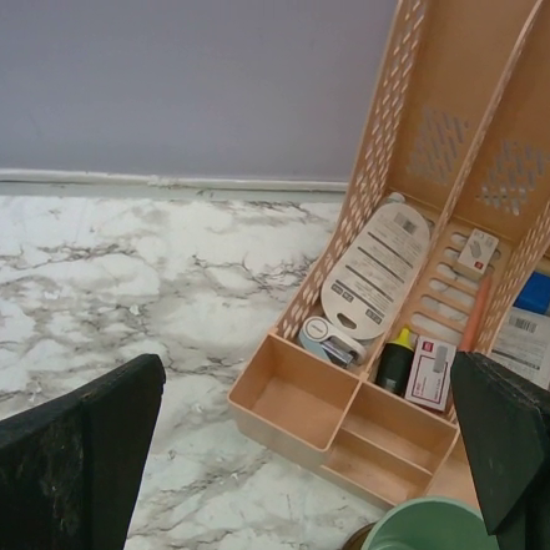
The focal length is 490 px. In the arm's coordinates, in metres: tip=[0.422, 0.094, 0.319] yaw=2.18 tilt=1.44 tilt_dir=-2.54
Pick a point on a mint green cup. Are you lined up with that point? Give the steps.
Mint green cup: pixel (430, 549)
Spot straight below the gripper: (297, 518)
Offset right in the image ~ 0.094 m
Offset up in the image ~ -0.029 m
Image right, in the arm's axes = (cos(yaw), sin(yaw)) = (cos(2.18), sin(2.18)) = (-0.572, 0.820)
Image up, in the arm's axes = (-sin(yaw), cos(yaw)) = (-0.820, -0.572)
Move = offset right * image right + offset up * image up = 0.094 * (-0.572, 0.820) + (-0.029) * (-0.820, -0.572) = (-0.030, 0.094) m
Goal = tip + move = (0.422, 0.094) + (-0.030, 0.094) = (0.392, 0.188) m
Distance to move = sqrt((-0.030)**2 + 0.094**2) = 0.099 m
Lined up (within 0.02 m)? 0.099 >= 0.02, so no
